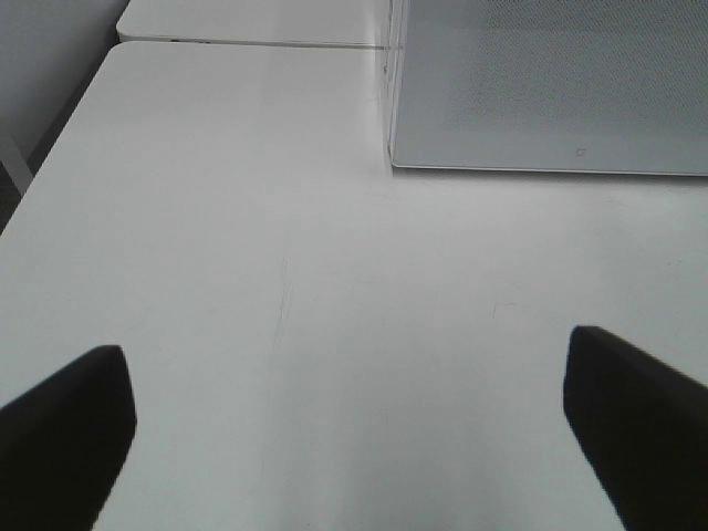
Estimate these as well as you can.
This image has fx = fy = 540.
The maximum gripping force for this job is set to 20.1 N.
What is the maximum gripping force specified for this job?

The maximum gripping force specified for this job is 20.1 N.

How long would a straight line from the white counter located at <222, 221> to the spot at pixel <322, 19> be?

Approx. 39.7 centimetres

How big is the depth gap between the spot at pixel <94, 122> and the spot at pixel <617, 232>?

Approx. 11.0 centimetres

The white counter located at <222, 221> is how far from the camera?

Approx. 49.4 centimetres

Report the depth value at the spot at pixel <663, 120>.

Approx. 47.7 centimetres

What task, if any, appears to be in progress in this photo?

No specific task is evident, as the gripper is open above a bare surface and holds nothing.

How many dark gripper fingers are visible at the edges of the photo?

Two gripper fingers

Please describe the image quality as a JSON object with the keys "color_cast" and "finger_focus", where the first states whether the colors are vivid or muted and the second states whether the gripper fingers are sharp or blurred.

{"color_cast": "muted", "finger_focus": "blurred"}

